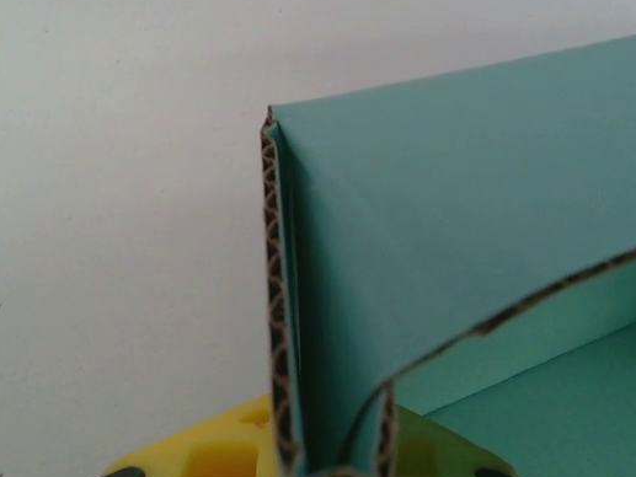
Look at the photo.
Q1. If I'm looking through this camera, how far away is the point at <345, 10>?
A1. Roughly 0.190 m.

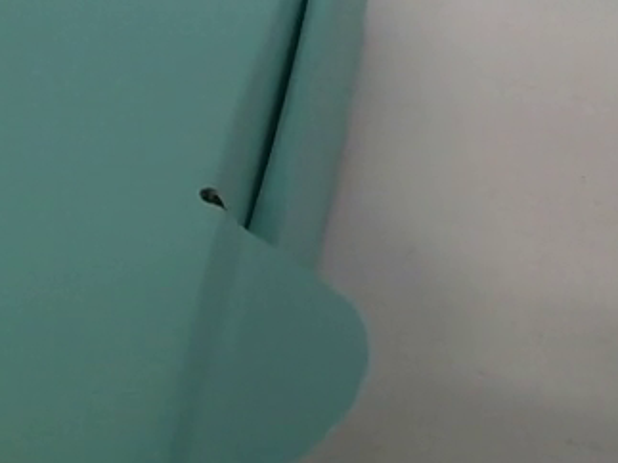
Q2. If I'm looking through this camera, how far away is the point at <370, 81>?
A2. Roughly 0.194 m.

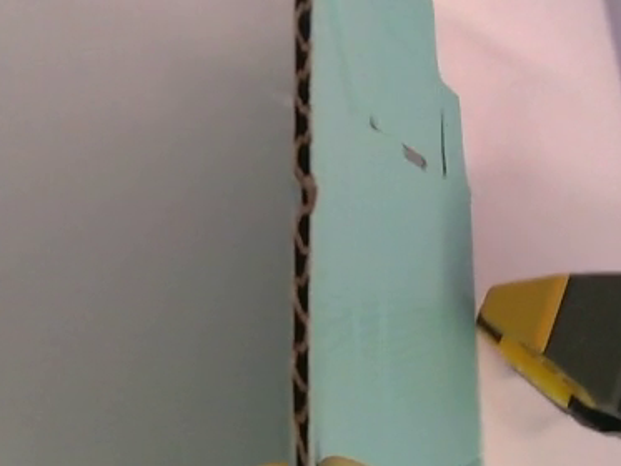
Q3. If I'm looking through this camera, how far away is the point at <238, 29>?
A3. Roughly 0.263 m.

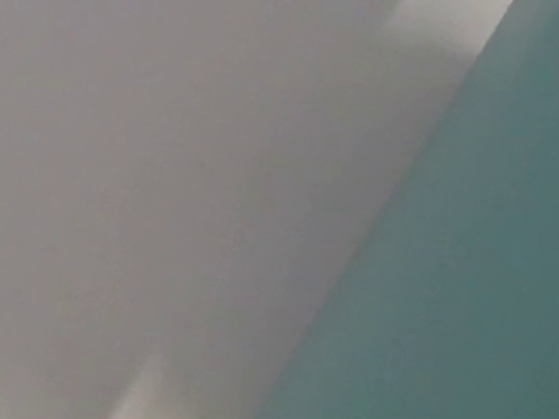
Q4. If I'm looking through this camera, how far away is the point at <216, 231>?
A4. Roughly 0.218 m.

